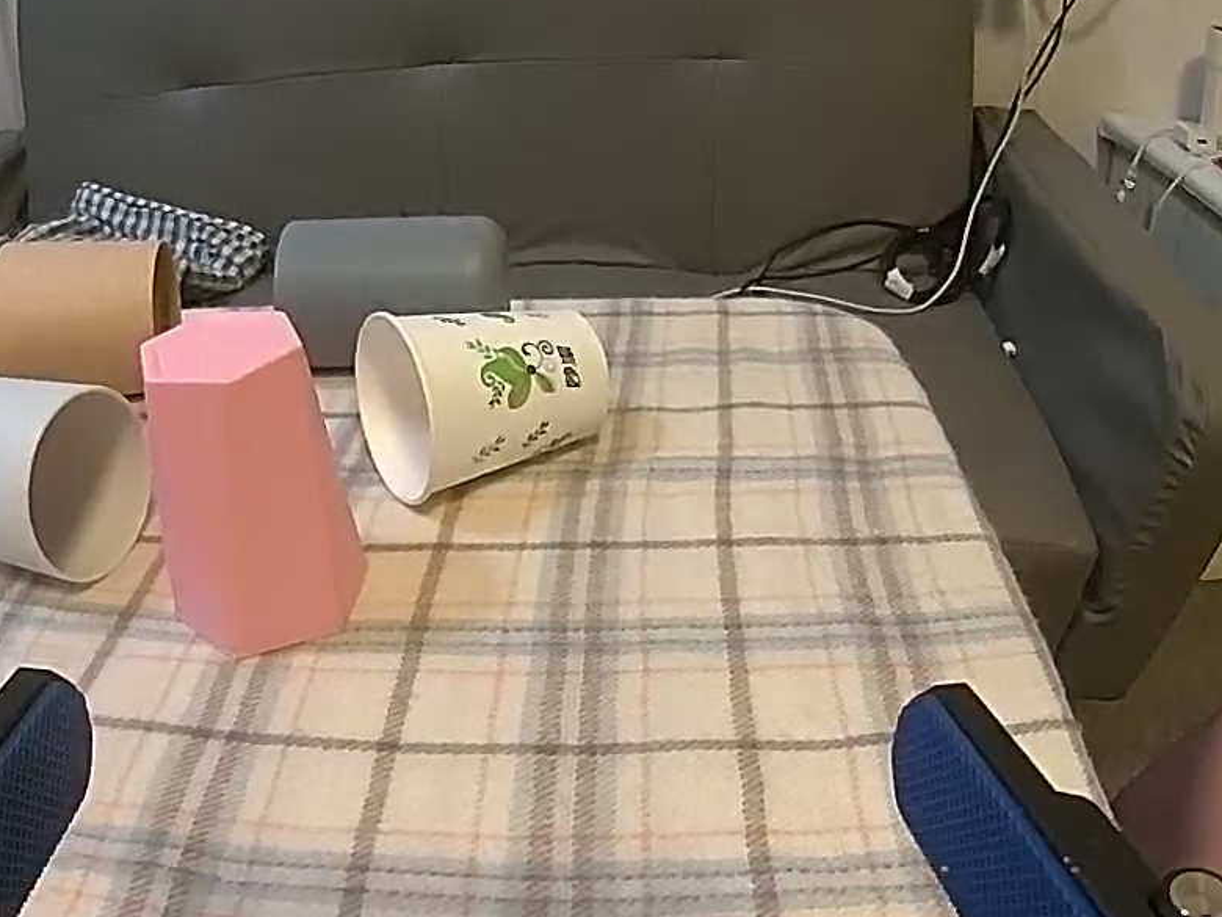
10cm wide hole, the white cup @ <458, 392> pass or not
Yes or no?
yes

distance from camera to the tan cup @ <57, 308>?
40.9cm

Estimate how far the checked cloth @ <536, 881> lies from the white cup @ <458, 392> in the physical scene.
17.0cm

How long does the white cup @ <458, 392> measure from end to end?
10.0cm

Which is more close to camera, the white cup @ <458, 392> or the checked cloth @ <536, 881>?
the checked cloth

